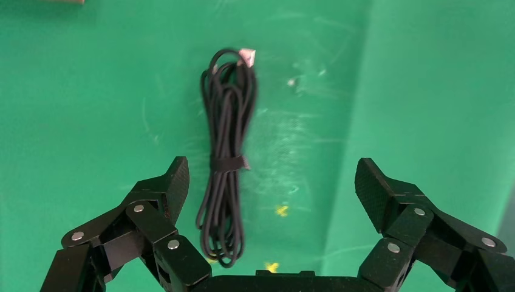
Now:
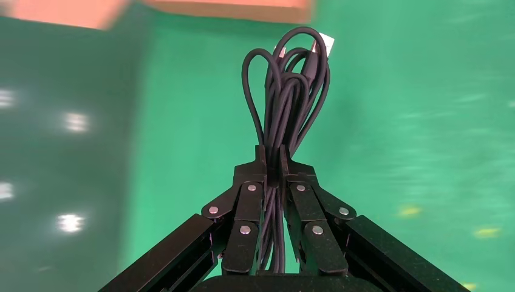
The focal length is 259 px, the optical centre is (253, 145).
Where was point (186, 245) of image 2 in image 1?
on the gripper
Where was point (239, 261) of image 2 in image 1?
on the gripper
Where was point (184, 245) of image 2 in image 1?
on the gripper
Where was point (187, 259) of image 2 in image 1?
on the gripper
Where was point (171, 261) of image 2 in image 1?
on the gripper
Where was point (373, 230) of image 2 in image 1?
on the gripper
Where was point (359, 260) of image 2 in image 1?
on the gripper
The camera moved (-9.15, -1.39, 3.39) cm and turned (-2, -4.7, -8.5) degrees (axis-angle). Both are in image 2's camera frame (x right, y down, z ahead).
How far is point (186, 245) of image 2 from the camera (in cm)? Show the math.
In image 1: it moves with the camera, so can't triangulate
Depth ≈ 8.6 cm
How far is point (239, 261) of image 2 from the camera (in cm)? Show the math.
In image 1: it moves with the camera, so can't triangulate
Depth ≈ 7.8 cm
